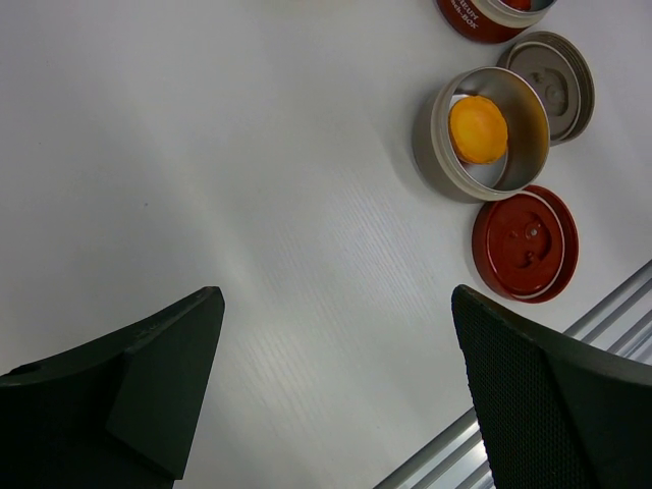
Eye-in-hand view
**How far off is the grey lid at (544, 58) from the hand's fingertips?**
16.2 in

**how far forward must the claw go to be level with the orange-yellow food**
9.1 in

**Sideways adjustment for the red lid at (526, 241)?**
7.6 in right

